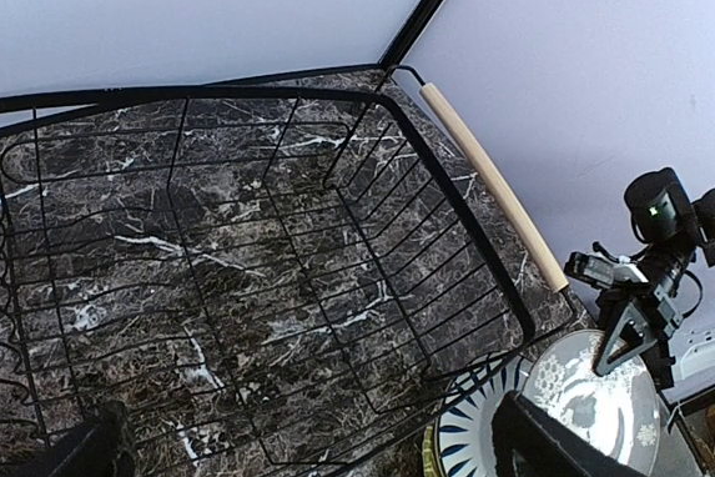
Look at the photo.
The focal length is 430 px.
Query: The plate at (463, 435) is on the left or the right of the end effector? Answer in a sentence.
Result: For alignment with the plate at (463, 435), the direction of travel is right.
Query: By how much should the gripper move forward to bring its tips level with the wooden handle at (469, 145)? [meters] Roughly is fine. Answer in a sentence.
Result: Depth-wise, along the approach, the wooden handle at (469, 145) lies in front of the fingers by 0.33 meters.
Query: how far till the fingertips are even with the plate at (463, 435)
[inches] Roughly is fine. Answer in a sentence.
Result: The forward offset of the plate at (463, 435) from the gripper's fingertips along the gripper's axis is 7 inches.
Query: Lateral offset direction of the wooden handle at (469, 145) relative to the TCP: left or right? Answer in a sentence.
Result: The lateral correction needed for the wooden handle at (469, 145) is to the right.
